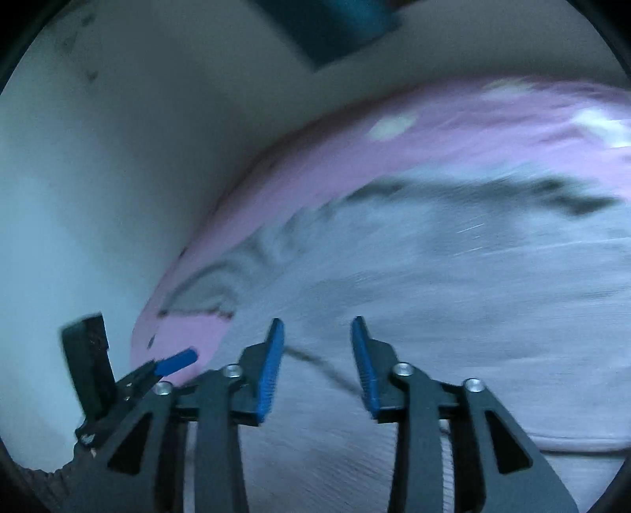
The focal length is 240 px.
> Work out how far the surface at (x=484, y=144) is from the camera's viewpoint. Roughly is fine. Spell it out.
two hundred fourteen millimetres
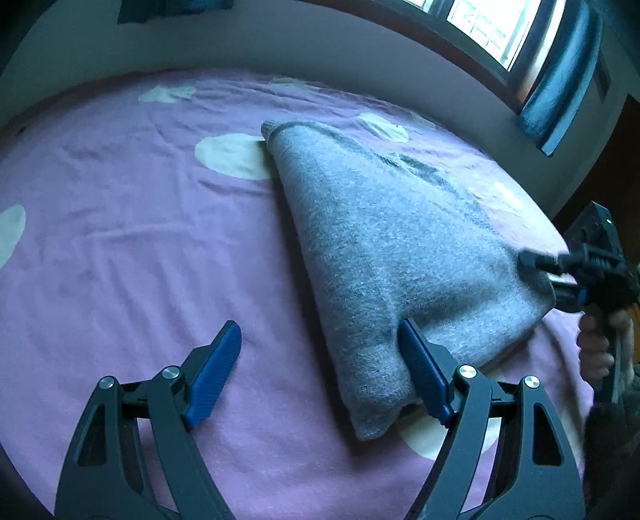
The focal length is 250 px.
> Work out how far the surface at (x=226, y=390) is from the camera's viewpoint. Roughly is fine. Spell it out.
ninety-nine millimetres
